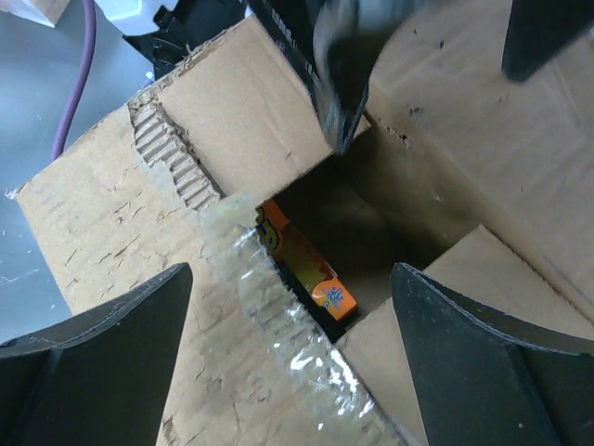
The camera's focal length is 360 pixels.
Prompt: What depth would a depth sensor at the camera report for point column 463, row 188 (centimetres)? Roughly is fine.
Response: The camera is 17 centimetres from point column 463, row 188.

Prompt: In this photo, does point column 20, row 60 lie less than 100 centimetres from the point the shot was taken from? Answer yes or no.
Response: Yes.

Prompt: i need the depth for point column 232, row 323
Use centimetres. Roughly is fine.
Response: I'd say 16 centimetres.

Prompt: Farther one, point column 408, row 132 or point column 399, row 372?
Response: Point column 408, row 132 is the farther one.

